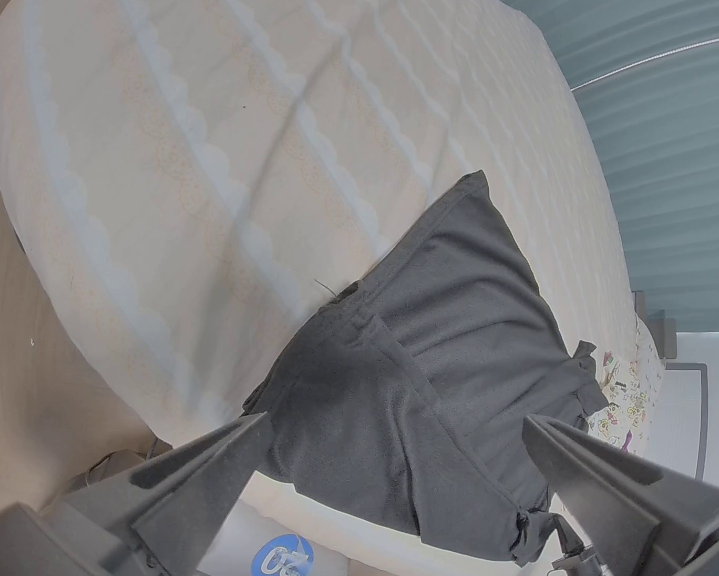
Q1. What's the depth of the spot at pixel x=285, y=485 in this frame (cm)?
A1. approx. 15.3 cm

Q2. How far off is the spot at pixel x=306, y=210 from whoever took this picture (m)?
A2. approx. 0.174 m

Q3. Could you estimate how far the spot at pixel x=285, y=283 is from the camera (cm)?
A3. approx. 16.4 cm

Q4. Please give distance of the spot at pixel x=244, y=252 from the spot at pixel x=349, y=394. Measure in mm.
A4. approx. 107 mm

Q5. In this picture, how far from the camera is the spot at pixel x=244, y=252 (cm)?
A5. approx. 15.2 cm

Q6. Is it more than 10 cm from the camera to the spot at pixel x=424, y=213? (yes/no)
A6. yes

